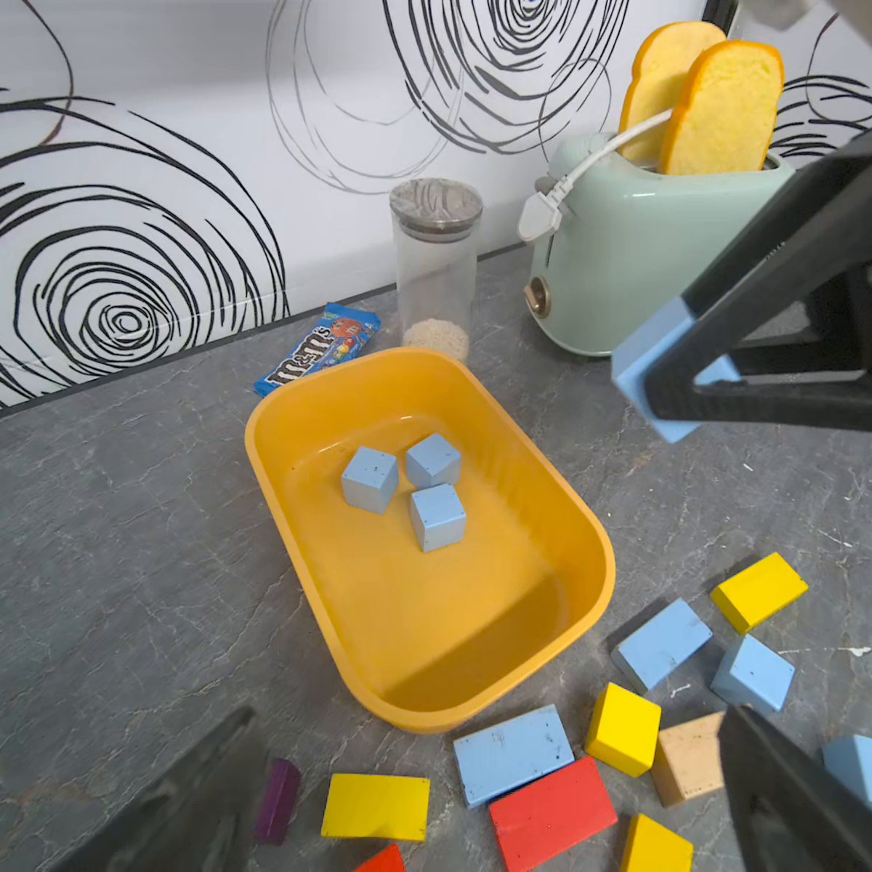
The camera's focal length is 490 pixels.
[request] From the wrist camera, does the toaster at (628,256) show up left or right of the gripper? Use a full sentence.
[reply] Relative to the gripper, the toaster at (628,256) is on the right.
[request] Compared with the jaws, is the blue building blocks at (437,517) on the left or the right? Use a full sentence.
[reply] The blue building blocks at (437,517) lies to the gripper's left.
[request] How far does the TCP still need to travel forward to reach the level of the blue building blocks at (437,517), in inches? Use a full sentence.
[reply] Along the tool axis, the blue building blocks at (437,517) sits beyond the tool tip by 8.2 in.
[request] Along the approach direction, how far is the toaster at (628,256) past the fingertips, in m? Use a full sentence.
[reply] Counting only the direction the gripper points, the toaster at (628,256) is ahead of the jaw tips by 0.371 m.
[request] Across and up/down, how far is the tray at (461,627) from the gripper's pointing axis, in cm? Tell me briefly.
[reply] Move 1.9 cm left and 15.3 cm down.
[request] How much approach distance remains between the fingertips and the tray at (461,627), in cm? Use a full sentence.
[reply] Along the gripper's pointing direction, the tray at (461,627) lies ahead of the fingertips by 16.6 cm.
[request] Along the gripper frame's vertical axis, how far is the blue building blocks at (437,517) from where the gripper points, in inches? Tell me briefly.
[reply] It's 4.1 in down.
